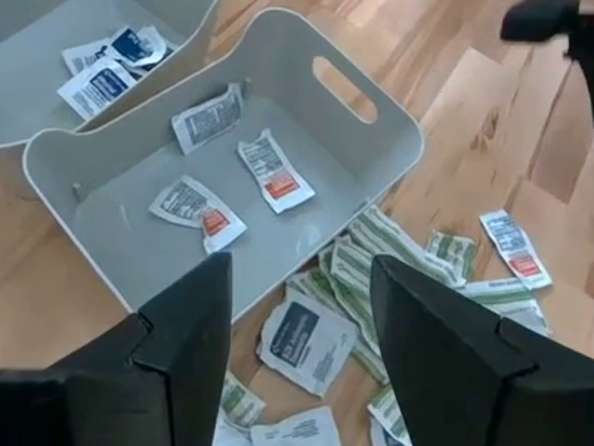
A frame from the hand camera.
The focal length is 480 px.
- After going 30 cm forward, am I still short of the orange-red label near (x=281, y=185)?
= No.
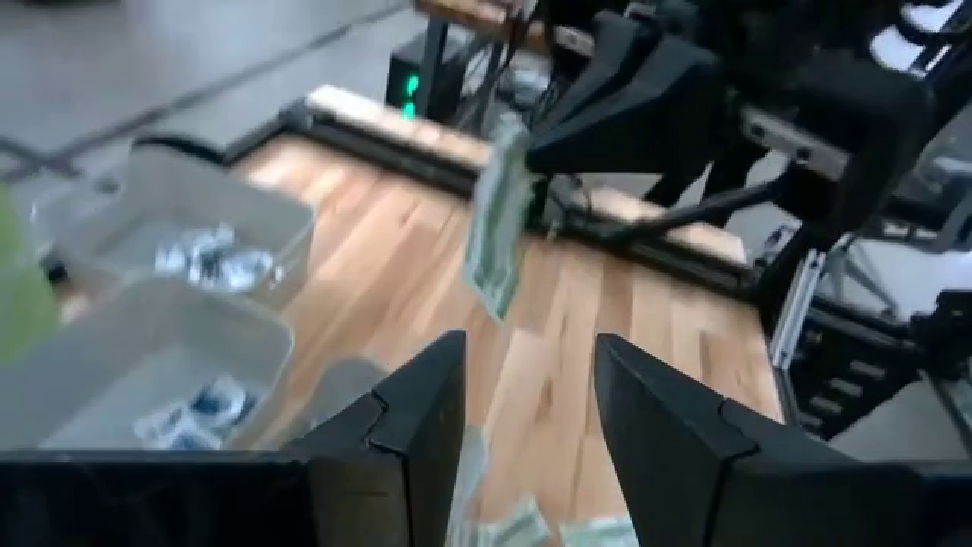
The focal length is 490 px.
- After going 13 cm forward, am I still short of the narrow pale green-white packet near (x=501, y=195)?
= No.
